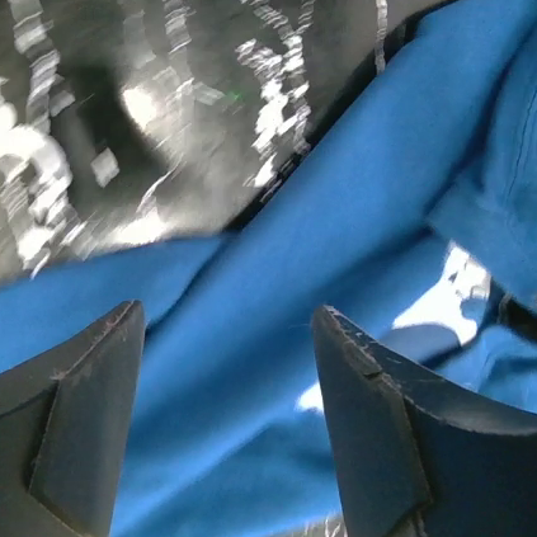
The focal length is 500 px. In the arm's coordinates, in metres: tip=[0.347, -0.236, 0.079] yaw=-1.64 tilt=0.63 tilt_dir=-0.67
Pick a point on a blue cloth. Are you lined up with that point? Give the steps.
Blue cloth: at (490, 142)
Where the gripper would land if lowered vertically: (169, 246)
Gap right in the image ≈ 0.135 m
Gap up in the image ≈ 0.042 m
Image right, in the arm's axes = (cos(yaw), sin(yaw)) = (cos(-1.64), sin(-1.64)) = (-0.069, -0.998)
Image up, in the arm's axes = (-sin(yaw), cos(yaw)) = (0.998, -0.069)
Move = gap right × image right + gap up × image up = 0.135 × (-0.069, -0.998) + 0.042 × (0.998, -0.069) = (0.033, -0.138) m
Target = tip + move = (0.347, -0.236) + (0.033, -0.138) = (0.380, -0.374) m
Distance to move = √(0.033² + (-0.138)²) = 0.142 m
Lined up (within 0.02 m)? 0.142 ≥ 0.02, so no
